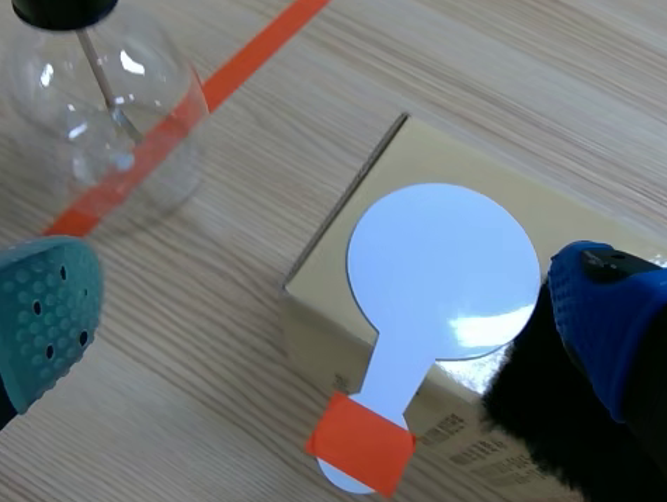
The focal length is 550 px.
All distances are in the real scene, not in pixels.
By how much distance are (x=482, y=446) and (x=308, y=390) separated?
4.33 inches

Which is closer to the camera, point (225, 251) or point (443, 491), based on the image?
point (443, 491)

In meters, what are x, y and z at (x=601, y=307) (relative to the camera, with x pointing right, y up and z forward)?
(0.048, -0.010, 0.094)

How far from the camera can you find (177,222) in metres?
0.330

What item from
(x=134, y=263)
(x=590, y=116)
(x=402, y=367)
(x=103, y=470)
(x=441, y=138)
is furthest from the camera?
(x=590, y=116)

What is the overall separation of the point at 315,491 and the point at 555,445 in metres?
0.136

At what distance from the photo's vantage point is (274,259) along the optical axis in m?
0.324

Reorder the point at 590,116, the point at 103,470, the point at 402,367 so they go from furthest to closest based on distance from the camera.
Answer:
the point at 590,116 > the point at 103,470 > the point at 402,367

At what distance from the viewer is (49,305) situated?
0.098 m

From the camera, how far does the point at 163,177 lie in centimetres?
30.8

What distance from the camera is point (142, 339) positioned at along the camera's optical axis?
30.0cm

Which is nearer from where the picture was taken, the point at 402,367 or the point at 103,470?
the point at 402,367

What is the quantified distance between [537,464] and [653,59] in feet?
1.239

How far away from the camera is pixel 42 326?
0.096 m

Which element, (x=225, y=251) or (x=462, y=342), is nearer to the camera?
(x=462, y=342)

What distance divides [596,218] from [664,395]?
149mm

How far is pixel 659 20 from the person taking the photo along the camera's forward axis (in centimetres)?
43.8

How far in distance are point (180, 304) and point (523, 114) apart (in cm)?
26.5

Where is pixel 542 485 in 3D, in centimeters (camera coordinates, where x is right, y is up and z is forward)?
(7.8, -8.8, 19.9)

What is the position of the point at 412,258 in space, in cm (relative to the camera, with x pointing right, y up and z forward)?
(2.9, -0.3, 20.0)

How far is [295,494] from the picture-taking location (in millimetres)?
270

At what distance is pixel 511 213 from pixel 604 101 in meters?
0.244

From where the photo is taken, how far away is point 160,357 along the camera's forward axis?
0.296m
